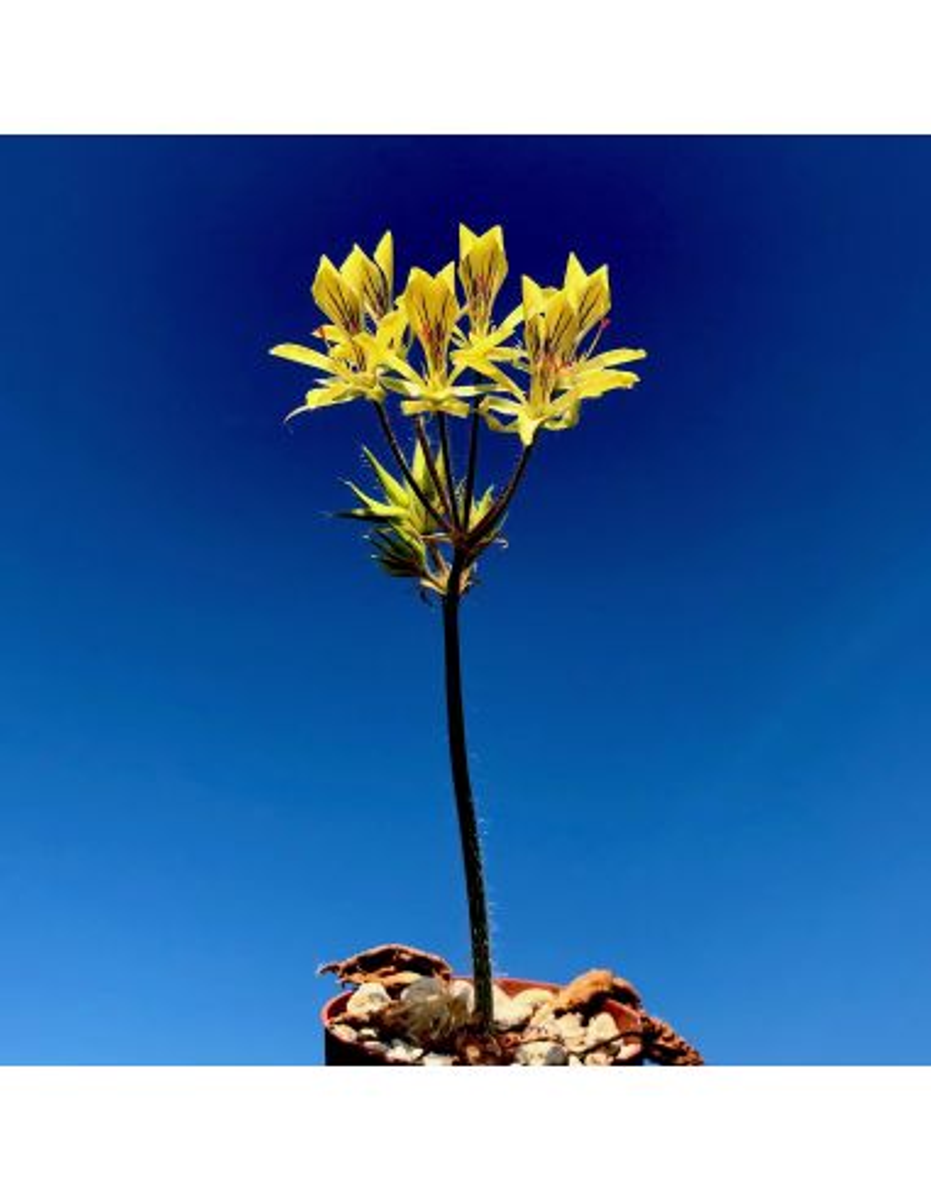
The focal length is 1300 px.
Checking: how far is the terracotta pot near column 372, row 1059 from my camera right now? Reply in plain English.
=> Around 23.3 centimetres.
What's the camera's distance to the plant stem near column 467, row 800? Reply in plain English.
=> Estimated at 24.0 centimetres.
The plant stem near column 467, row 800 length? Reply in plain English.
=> It's about 8.8 centimetres long.
